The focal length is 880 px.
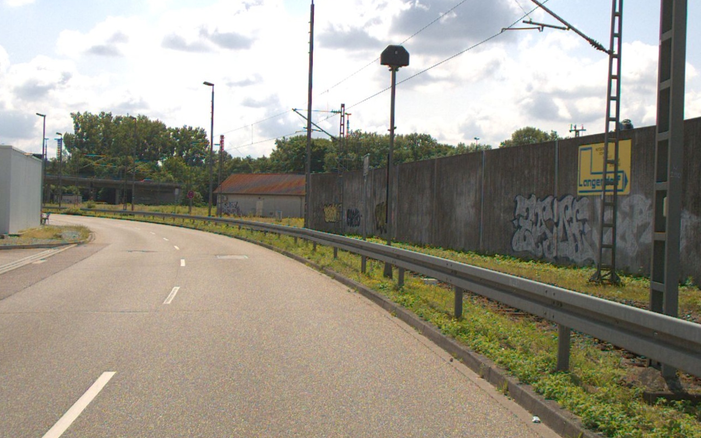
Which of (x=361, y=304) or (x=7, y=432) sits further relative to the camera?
(x=361, y=304)

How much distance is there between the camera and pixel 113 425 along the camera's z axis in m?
6.30

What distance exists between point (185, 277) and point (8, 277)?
12.3 ft

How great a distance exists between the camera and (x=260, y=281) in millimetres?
18795

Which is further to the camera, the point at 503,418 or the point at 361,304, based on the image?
the point at 361,304

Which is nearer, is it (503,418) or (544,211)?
(503,418)

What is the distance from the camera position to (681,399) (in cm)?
703

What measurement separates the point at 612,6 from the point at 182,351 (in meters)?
16.5

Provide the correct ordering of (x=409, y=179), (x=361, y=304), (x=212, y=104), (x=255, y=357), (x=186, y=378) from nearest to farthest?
1. (x=186, y=378)
2. (x=255, y=357)
3. (x=361, y=304)
4. (x=409, y=179)
5. (x=212, y=104)

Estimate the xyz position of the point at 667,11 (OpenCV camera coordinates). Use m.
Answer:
(2.61, -1.63, 7.40)

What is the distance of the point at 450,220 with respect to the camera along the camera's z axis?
39.5m

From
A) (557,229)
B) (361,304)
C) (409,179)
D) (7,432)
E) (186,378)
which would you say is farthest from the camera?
(409,179)

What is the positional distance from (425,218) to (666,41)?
3539 cm

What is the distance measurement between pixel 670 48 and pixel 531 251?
24430 mm

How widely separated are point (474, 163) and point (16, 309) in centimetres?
2600

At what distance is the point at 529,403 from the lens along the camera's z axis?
7.15 meters

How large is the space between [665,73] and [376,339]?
4611 millimetres

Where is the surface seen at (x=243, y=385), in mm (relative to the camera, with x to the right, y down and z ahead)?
(-935, 1388, 7699)

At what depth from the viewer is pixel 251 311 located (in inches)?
522

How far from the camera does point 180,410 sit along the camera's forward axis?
674 cm

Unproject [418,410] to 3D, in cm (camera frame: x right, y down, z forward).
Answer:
(52, 140, 683)

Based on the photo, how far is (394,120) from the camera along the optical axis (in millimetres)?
19738

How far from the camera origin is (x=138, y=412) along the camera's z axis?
668cm
